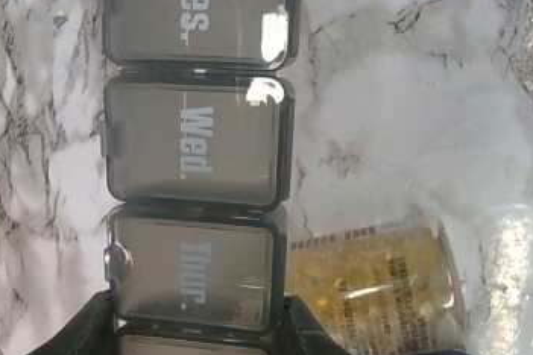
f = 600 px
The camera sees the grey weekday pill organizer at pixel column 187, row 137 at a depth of 4.8 inches.
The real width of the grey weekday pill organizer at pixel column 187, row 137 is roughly 1.0 inches.
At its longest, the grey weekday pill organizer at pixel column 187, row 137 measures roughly 1.6 inches.
